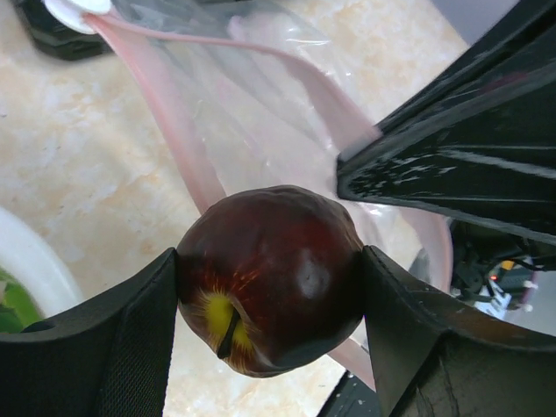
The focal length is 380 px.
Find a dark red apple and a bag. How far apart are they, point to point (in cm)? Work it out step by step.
Dark red apple: at (272, 294), depth ~ 11.6 cm
Bag: at (241, 75), depth ~ 38.7 cm
Offset across the image ~ 16.4 cm
Depth offset = 38.7 - 11.6 = 27.1 cm
Total distance = sqrt(offset across the image**2 + depth offset**2) = sqrt(16.4**2 + 27.1**2) = 31.7 cm
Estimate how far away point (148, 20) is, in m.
0.338
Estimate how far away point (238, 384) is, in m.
0.315
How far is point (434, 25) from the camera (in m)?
0.528
